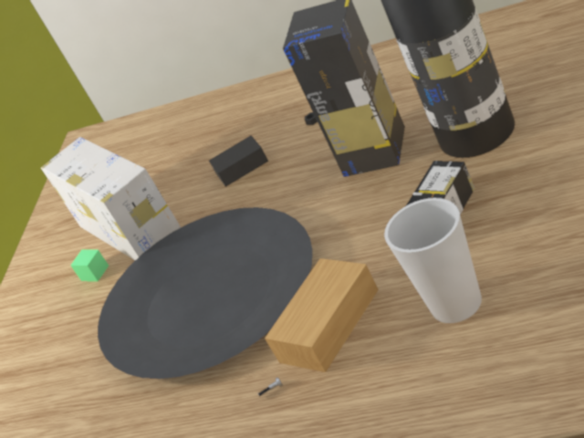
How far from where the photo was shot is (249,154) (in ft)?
4.62

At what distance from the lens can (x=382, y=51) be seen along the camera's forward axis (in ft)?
4.96

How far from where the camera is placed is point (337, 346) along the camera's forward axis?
3.664ft

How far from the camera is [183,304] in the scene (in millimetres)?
1266

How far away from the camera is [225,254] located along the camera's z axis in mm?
1306

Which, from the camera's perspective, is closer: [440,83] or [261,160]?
[440,83]

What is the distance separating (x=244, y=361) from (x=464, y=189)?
0.948 ft

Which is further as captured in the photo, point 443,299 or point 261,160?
point 261,160

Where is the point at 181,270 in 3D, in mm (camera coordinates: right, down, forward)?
(-126, 58, 1316)

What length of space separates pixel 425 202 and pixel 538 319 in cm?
14.8

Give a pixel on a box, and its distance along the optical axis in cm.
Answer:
(110, 197), 130.5 cm

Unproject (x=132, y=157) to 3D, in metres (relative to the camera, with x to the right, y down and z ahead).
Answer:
(-0.215, -0.083, 1.563)

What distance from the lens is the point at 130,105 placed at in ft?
5.93

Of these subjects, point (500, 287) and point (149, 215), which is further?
point (149, 215)

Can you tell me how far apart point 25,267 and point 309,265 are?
43.4 centimetres

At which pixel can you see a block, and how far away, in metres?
(322,314), 1.113 metres

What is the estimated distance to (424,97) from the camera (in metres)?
1.24

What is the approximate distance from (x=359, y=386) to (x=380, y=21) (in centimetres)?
73.2

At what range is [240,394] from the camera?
1129 mm
